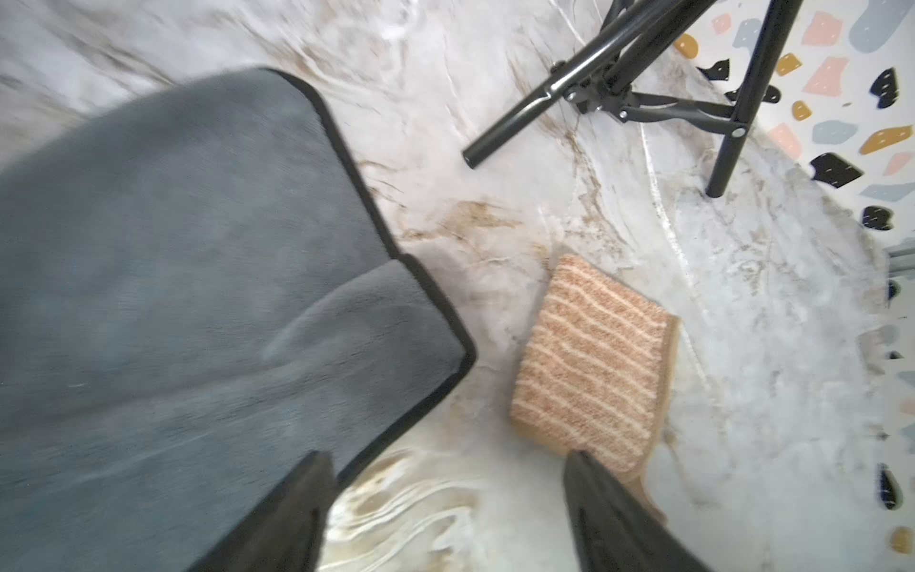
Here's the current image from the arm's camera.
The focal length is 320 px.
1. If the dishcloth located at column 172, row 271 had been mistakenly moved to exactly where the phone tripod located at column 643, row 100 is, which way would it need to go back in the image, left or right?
left
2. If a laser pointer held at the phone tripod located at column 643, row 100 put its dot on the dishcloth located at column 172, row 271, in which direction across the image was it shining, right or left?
left
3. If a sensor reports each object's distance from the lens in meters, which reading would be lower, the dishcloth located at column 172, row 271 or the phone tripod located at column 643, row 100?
the dishcloth
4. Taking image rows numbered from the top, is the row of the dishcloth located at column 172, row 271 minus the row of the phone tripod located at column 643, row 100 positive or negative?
positive
